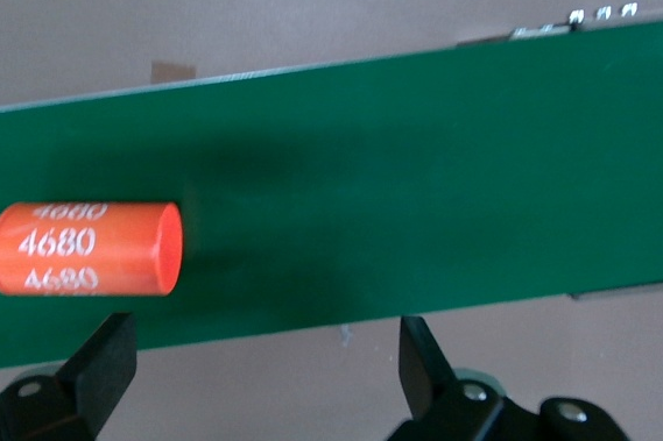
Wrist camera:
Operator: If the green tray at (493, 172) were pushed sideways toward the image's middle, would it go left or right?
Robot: left
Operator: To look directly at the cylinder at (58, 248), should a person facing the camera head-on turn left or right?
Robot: right
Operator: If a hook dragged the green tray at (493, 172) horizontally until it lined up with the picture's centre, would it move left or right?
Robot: left
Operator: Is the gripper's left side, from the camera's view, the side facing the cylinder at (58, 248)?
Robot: yes
